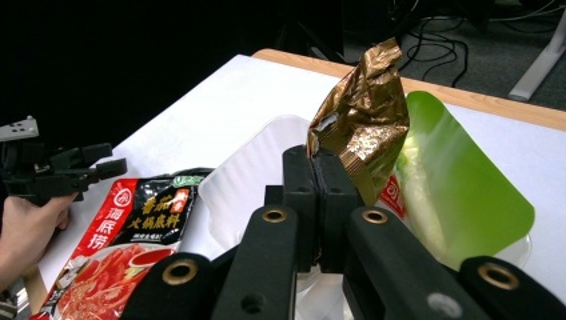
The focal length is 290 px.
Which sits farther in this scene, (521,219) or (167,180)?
(167,180)

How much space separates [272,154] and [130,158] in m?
0.303

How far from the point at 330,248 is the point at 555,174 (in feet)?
1.070

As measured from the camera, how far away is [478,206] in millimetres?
105

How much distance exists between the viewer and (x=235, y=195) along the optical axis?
0.311m

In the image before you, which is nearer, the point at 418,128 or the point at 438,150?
the point at 438,150

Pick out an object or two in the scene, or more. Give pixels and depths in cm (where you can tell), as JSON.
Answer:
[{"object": "green packet", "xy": [459, 194], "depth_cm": 11.7}, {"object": "clear plastic bin", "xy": [246, 175]}, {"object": "gold-brown foil packet", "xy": [363, 116]}]

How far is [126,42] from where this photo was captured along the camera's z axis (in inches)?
38.77

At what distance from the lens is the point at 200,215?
370 millimetres

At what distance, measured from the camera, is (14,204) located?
372 mm

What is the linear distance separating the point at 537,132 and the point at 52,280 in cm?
61.0

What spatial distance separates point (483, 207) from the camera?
10.3 centimetres

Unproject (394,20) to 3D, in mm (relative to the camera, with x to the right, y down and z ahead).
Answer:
(627, -781, 1600)

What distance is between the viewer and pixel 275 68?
0.555 meters

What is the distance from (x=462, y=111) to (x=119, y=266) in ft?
1.464

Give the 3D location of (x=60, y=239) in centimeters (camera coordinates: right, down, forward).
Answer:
(-31.7, 11.3, 41.2)

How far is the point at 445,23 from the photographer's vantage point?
167.9 centimetres

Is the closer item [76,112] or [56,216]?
[56,216]
